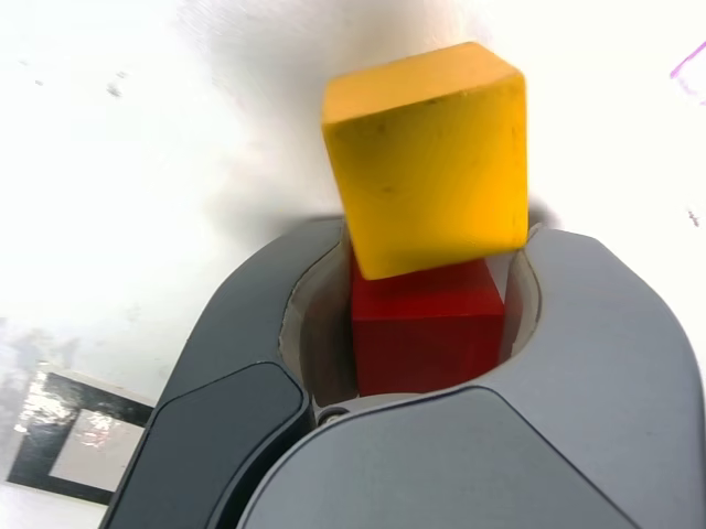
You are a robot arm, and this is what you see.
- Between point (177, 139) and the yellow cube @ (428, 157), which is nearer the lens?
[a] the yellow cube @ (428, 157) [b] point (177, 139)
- [a] the yellow cube @ (428, 157)
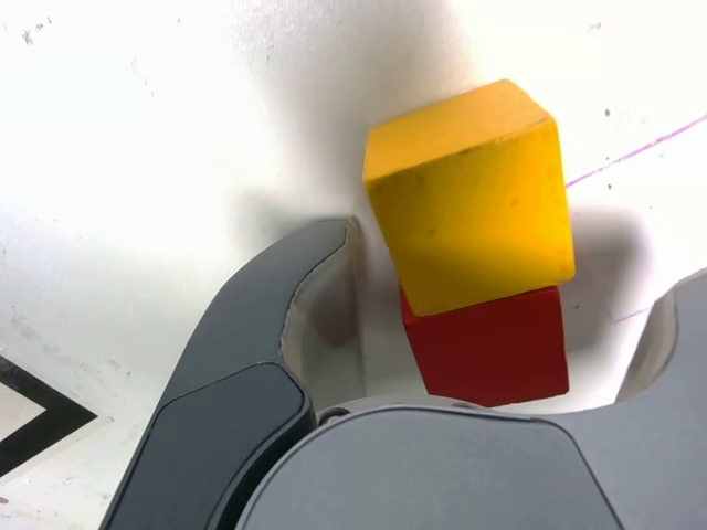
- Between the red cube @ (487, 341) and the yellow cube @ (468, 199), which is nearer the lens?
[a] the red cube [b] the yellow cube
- [b] the yellow cube
